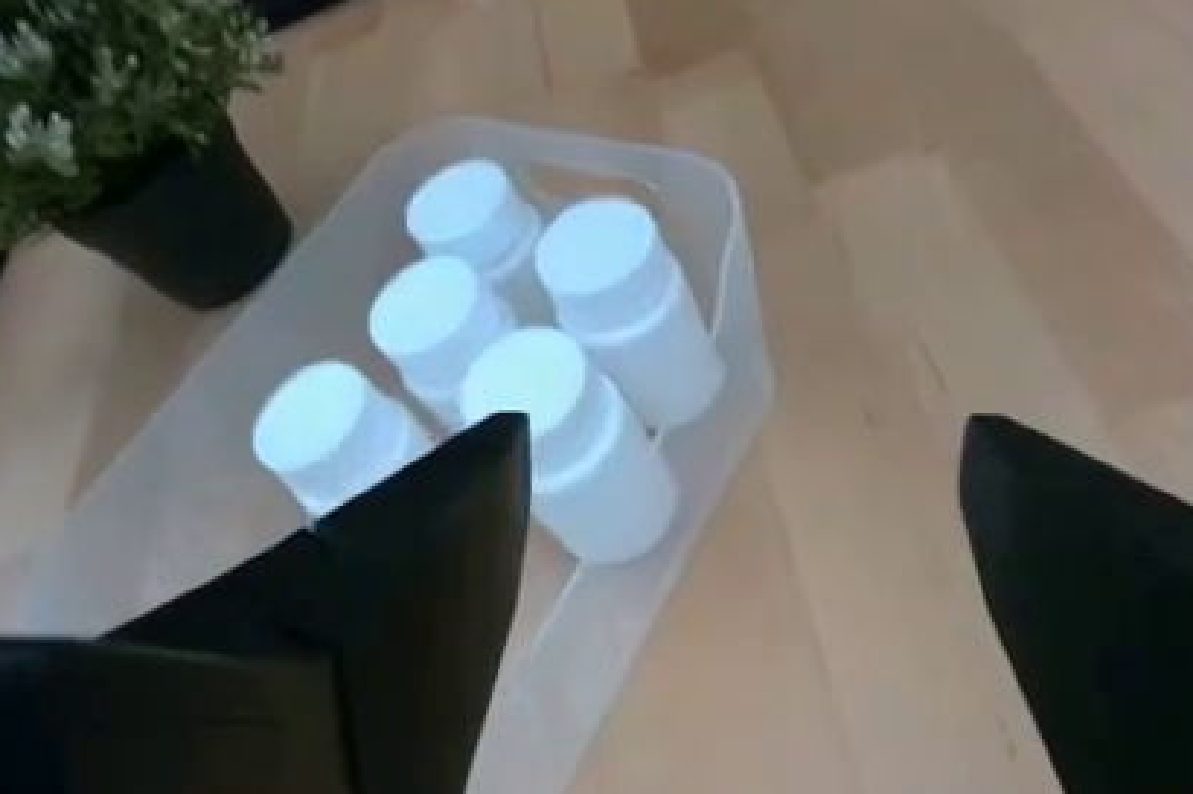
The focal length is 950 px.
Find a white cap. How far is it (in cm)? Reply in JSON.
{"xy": [606, 266], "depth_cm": 26.2}
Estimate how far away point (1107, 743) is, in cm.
7.6
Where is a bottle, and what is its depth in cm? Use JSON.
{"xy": [606, 492], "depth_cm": 25.4}
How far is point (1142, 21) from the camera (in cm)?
34.9
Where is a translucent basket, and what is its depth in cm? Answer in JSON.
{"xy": [231, 516], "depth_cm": 34.7}
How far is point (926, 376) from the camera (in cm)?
28.7
